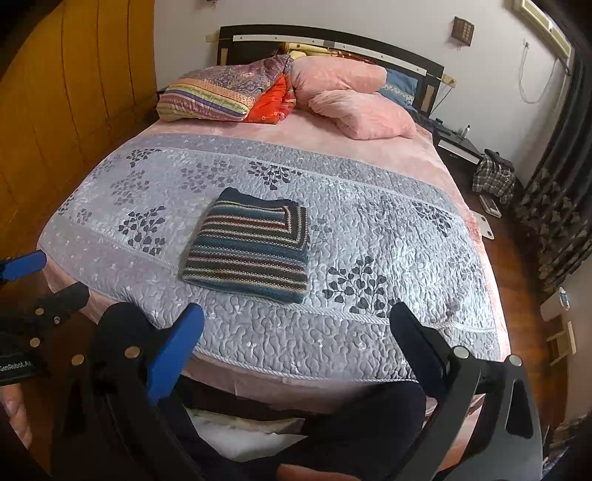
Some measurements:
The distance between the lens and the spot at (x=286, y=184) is 69.5 centimetres.
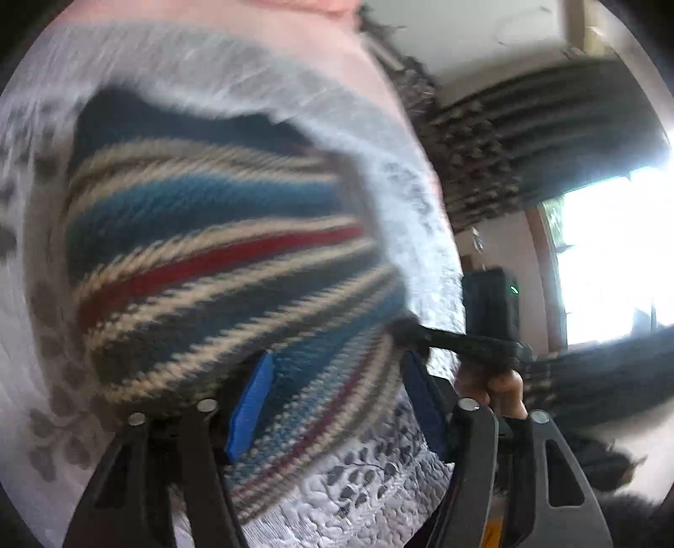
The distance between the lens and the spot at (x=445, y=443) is 6.7 centimetres.
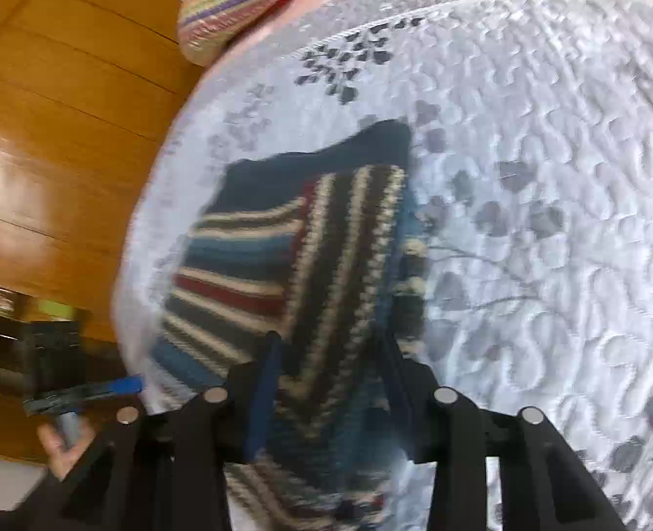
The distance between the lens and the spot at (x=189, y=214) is 47.4 centimetres.
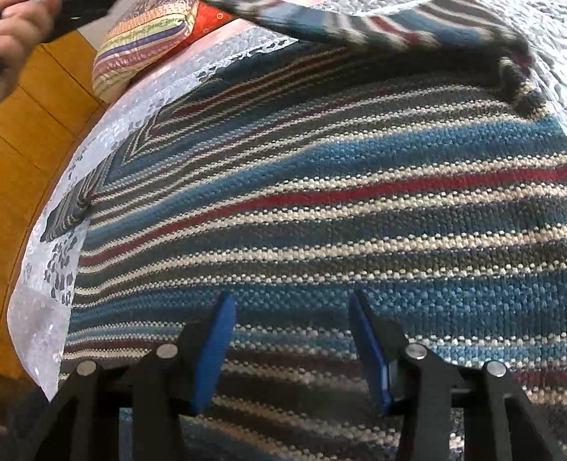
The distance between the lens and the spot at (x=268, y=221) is 19.1 centimetres.
